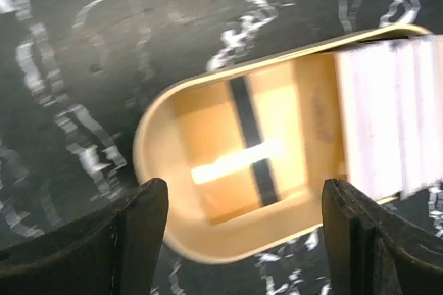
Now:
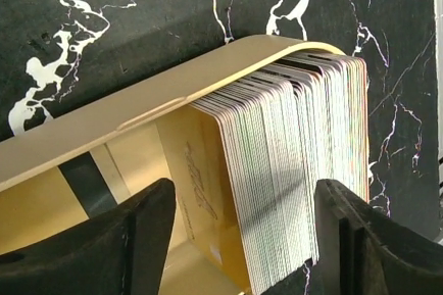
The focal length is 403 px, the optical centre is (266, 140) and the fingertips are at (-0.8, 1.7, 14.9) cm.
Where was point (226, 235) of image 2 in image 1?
[336, 170]
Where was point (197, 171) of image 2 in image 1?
[321, 109]
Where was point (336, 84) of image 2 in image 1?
[425, 49]
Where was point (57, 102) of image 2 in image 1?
[237, 58]
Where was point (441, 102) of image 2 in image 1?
out of view
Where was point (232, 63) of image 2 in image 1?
[351, 36]
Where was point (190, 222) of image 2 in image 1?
[310, 162]
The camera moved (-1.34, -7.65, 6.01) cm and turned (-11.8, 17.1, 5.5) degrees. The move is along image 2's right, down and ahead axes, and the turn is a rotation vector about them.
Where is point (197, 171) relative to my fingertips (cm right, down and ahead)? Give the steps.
Same point in image 1: (321, 109)
Lens distortion: small
With the camera's turn undone = (321, 109) rotated by (11.8, -17.1, -5.5) degrees = (192, 23)
Shift in y = 23 − 171 = -148 px
Pixels from centre = 23 − 140 = -117 px
Depth = (focal length × move down − pixels from centre × move ahead) ÷ shift = (403 × (-7.65) − (-117) × 6.01) ÷ (-148) = (-3082.95 − (-703.17)) ÷ (-148) = -2379.78 ÷ (-148) = 16.1 cm
Right of the camera = (x − centre x) × depth ÷ focal length = (197 − 266) × 16.1 ÷ 403 = -2.8 cm
Down from the camera = (y − centre y) × depth ÷ focal length = (171 − 140) × 16.1 ÷ 403 = 1.2 cm
Offset = (right, down, depth) − fingertips = (-2.8, 1.2, 16.1) − (-0.8, 1.7, 14.9) = (-2.0, -0.5, 1.2) cm
Between the fingers? maybe
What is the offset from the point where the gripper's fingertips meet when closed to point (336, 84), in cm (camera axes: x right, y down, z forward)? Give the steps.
Same point in image 1: (425, 49)
Lens distortion: small
With the camera's turn undone = (425, 49) rotated by (11.8, -17.1, -5.5) degrees = (290, -44)
Shift in y = -44 − 84 = -128 px
Pixels from centre = -44 − 140 = -184 px
Depth = (focal length × move down − pixels from centre × move ahead) ÷ shift = (403 × (-7.65) − (-184) × 6.01) ÷ (-128) = (-3082.95 − (-1105.84)) ÷ (-128) = -1977.11 ÷ (-128) = 15.4 cm
Right of the camera = (x − centre x) × depth ÷ focal length = (336 − 266) × 15.4 ÷ 403 = 2.7 cm
Down from the camera = (y − centre y) × depth ÷ focal length = (84 − 140) × 15.4 ÷ 403 = -2.1 cm
Offset = (right, down, depth) − fingertips = (2.7, -2.1, 15.4) − (-0.8, 1.7, 14.9) = (3.5, -3.8, 0.5) cm
Between the fingers? no
